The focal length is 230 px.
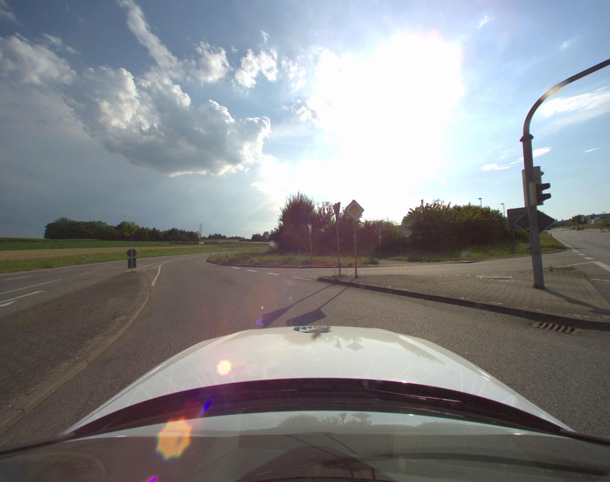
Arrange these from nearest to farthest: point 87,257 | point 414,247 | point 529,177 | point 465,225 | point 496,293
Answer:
point 496,293 → point 529,177 → point 414,247 → point 465,225 → point 87,257

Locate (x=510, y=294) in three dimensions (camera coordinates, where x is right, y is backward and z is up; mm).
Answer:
(5074, -5750, -1352)

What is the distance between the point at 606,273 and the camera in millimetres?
7752

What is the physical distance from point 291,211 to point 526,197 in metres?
30.4

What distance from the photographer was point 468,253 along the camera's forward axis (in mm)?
17256

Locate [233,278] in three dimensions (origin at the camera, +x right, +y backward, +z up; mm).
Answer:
(-3904, -11769, -1980)

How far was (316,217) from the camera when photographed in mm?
31761

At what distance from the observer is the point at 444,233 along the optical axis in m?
23.0

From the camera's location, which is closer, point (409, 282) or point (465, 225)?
point (409, 282)

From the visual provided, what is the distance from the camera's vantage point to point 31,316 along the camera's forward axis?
18.0ft

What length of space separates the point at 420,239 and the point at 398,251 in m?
2.98

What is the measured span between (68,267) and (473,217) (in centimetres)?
4675

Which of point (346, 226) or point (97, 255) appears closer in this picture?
point (346, 226)

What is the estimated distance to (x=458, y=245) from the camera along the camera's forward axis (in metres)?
24.2

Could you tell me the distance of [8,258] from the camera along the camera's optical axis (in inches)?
1357

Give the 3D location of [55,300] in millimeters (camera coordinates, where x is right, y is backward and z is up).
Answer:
(-8353, -7506, -1970)

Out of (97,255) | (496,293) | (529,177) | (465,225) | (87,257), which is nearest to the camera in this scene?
(496,293)

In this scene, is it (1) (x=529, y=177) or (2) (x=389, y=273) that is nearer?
(1) (x=529, y=177)

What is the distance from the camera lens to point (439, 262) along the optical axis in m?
15.5

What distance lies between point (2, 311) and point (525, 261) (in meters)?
22.2

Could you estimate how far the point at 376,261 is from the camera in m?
16.2

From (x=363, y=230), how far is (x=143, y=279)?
19823 mm

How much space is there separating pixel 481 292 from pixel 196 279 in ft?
41.1
